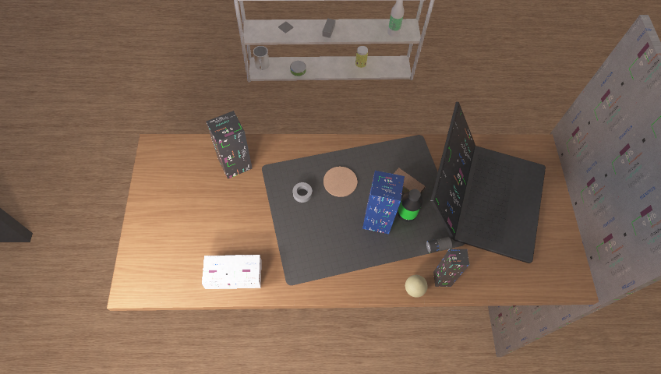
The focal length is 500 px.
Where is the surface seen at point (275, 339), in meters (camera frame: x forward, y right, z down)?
(2.018, -0.224, 0.620)

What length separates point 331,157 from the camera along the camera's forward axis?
1477 millimetres

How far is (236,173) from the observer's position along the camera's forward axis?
142.8 cm

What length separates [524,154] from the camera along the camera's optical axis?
1505 mm

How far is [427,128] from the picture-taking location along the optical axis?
8.314ft

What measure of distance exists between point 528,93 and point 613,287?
5.428ft

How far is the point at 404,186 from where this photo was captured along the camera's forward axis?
140.2 centimetres

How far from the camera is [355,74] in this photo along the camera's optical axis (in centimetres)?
266.6

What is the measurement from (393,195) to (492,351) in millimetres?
1175

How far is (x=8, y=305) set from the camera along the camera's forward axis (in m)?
2.04

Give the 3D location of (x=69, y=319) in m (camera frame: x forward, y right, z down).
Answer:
(2.026, -1.065, 0.543)

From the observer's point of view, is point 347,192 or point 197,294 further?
point 347,192

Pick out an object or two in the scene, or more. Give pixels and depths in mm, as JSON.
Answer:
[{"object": "bottle", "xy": [410, 206], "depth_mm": 1309}, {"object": "box", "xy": [230, 144], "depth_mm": 1296}]

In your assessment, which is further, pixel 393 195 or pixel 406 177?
pixel 406 177

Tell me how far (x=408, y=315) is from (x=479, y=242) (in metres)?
0.83

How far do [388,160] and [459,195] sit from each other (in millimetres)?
234

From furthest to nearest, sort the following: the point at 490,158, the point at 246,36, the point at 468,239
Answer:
the point at 246,36
the point at 490,158
the point at 468,239

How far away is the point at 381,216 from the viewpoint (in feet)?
4.20
